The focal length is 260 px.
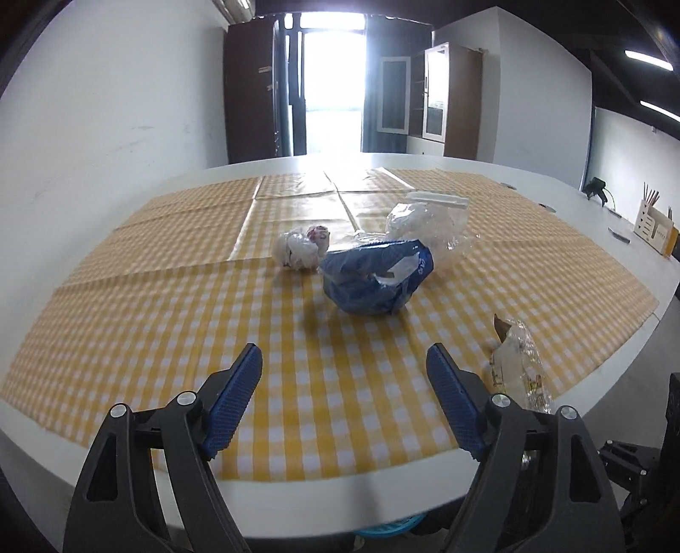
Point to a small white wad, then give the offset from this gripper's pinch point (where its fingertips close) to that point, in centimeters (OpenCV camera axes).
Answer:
(302, 249), offset (-4.4, -6.9, 14.7)

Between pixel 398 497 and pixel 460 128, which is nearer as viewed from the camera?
pixel 398 497

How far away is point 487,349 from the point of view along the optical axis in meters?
0.204

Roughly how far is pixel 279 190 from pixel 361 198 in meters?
0.207

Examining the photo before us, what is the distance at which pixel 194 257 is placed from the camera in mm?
336

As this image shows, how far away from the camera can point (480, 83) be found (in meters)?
1.753

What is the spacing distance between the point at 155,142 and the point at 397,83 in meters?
2.911

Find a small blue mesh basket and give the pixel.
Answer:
[383,530]

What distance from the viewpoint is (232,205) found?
1.695ft

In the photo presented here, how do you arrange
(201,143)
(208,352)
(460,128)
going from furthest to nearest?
(460,128), (201,143), (208,352)

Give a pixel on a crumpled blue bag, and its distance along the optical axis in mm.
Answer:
[374, 277], 213 mm

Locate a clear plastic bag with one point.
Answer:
(425, 221)

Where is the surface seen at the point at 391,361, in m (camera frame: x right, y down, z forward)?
(0.038, 0.064, 0.200)

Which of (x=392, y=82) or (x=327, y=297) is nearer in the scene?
(x=327, y=297)

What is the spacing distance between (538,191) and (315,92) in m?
3.179

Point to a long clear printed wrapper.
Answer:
(519, 366)

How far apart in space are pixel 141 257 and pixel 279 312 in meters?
0.305

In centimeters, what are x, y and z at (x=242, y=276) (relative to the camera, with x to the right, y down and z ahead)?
(-12.1, -0.6, 29.5)

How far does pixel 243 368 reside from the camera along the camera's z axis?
0.096m

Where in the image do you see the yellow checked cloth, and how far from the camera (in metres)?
[179,298], 0.260 metres

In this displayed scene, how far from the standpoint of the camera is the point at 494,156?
196.3cm

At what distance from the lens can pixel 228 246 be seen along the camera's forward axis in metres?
0.361

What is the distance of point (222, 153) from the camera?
1.909 m
